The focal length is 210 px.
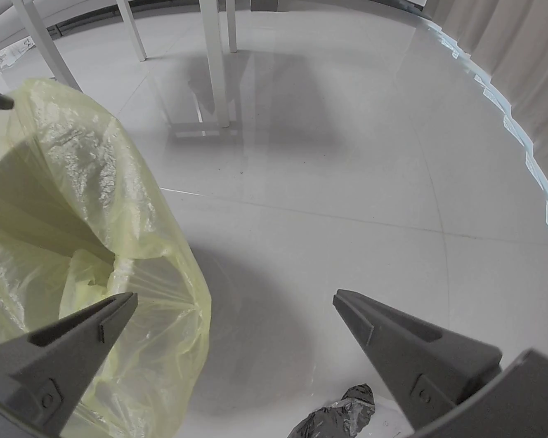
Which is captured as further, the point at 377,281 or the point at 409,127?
the point at 409,127

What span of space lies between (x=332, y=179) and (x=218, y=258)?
0.26 meters

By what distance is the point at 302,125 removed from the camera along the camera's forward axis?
18.04 inches

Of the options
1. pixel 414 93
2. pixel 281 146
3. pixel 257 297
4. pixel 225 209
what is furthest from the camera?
pixel 414 93

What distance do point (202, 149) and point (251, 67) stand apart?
1.117 feet

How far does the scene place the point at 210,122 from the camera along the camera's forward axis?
0.44 metres

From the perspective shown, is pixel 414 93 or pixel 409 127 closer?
pixel 409 127

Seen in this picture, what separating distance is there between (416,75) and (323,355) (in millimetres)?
918

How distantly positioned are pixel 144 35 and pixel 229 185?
3.009 ft

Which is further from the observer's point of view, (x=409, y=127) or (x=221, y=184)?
(x=409, y=127)

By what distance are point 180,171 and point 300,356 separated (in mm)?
379

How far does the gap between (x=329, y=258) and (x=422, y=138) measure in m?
0.42

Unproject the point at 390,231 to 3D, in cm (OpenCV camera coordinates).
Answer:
(21.4, 2.7, 38.3)

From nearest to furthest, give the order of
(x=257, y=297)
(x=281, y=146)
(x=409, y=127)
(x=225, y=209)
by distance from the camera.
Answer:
(x=257, y=297)
(x=225, y=209)
(x=281, y=146)
(x=409, y=127)

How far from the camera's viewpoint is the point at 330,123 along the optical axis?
470mm

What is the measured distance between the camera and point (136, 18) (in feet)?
2.40

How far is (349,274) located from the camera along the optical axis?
0.35 m

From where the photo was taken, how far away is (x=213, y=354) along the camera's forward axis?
0.28m

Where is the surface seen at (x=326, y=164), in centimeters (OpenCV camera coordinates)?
(10.7, -10.7, 42.4)

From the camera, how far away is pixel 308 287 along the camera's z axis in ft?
1.09

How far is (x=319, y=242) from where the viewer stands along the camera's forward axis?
362mm

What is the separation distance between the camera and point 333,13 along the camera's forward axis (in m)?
0.83

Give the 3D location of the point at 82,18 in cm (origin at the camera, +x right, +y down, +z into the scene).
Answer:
(-133.0, -143.5, 73.0)
